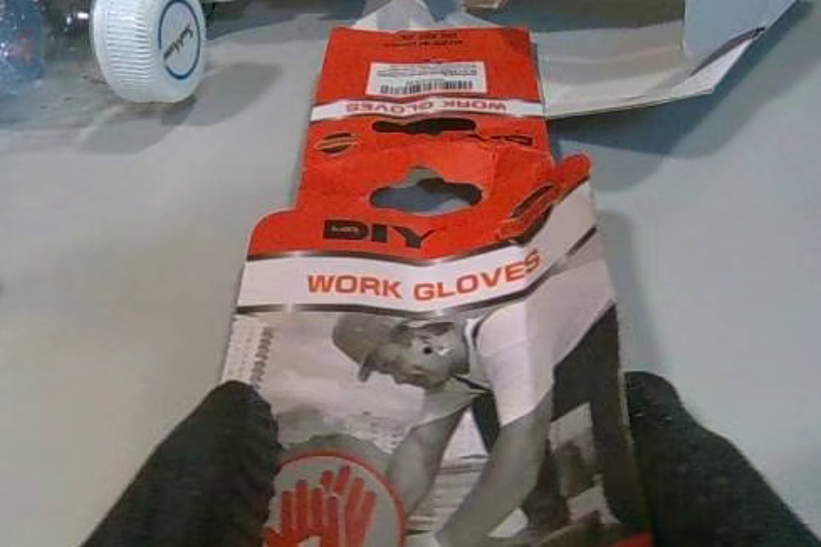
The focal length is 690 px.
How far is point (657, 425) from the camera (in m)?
0.087
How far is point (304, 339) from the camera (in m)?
0.114
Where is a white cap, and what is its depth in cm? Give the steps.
Location: (153, 36)
Opposite edges: (89, 36), (205, 36)
Size in pixels = 205 - 89 = 116 px
Real size ~ 2.8 cm
Distance = focal length * real size / size in pixels = 690 * 2.8 / 116 = 16.7 cm
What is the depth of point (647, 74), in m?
0.144
